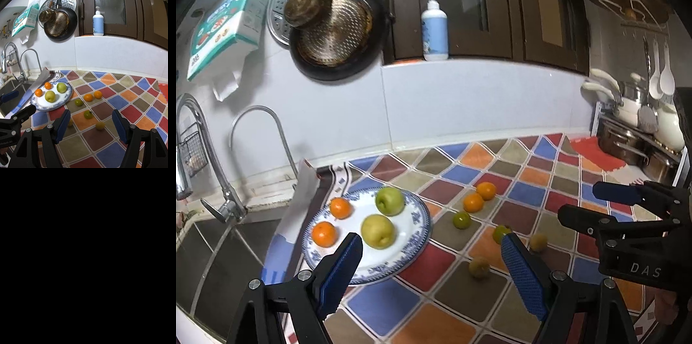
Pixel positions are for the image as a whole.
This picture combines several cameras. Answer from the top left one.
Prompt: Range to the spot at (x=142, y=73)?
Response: 15.3 inches

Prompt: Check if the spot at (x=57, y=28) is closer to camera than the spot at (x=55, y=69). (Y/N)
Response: Y

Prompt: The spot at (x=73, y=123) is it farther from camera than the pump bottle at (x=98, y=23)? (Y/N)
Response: N

